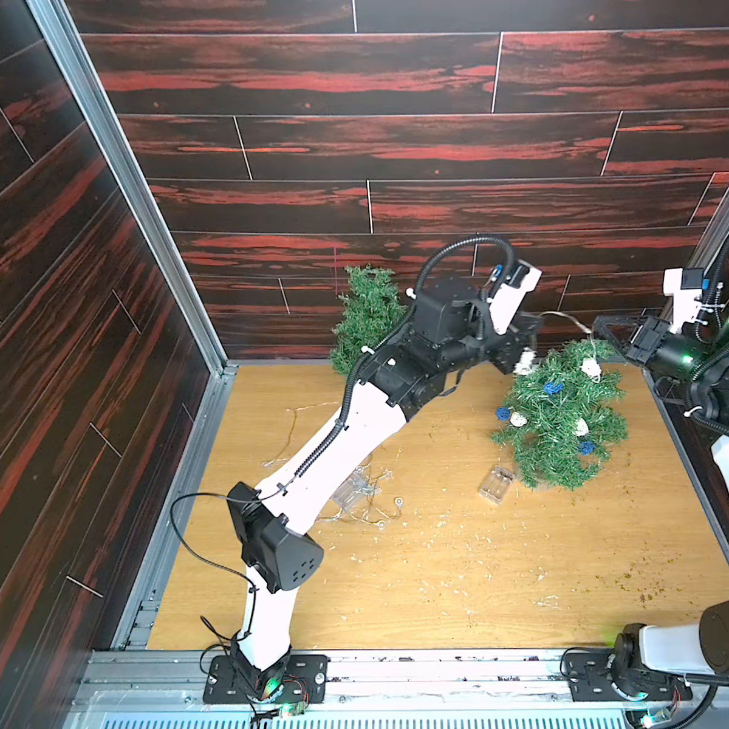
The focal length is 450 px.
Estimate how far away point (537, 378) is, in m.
0.783
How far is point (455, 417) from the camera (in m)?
1.108
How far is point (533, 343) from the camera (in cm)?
67.5
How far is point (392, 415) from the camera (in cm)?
50.2
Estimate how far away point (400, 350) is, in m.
0.554
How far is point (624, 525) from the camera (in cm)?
93.1
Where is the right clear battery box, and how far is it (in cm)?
(497, 480), 98.4 cm
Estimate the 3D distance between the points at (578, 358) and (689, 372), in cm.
17.3
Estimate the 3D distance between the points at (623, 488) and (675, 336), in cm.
48.2
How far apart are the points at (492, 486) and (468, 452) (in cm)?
11.3
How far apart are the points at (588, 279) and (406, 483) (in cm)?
63.2
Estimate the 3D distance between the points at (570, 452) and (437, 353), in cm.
41.8
